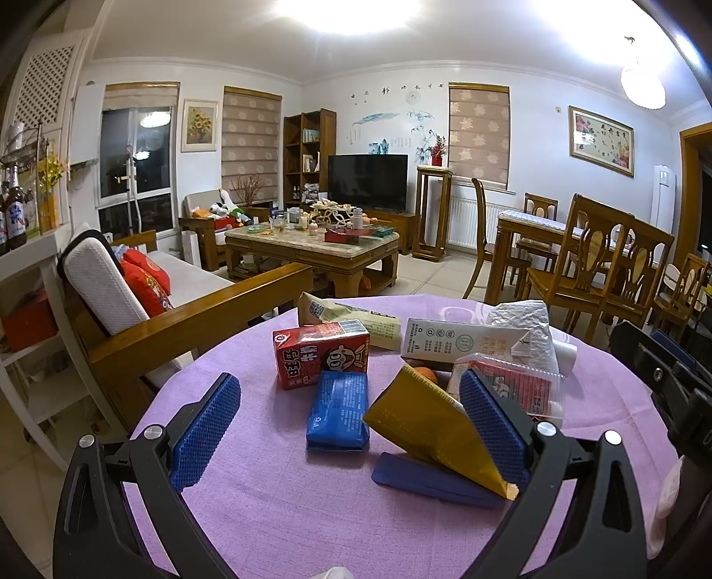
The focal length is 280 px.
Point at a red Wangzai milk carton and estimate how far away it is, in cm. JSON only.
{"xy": [321, 356], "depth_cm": 26.9}
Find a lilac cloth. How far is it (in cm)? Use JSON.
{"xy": [276, 499], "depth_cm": 15.8}
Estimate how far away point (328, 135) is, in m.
3.713
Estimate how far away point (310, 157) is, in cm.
389.9
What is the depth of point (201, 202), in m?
3.003
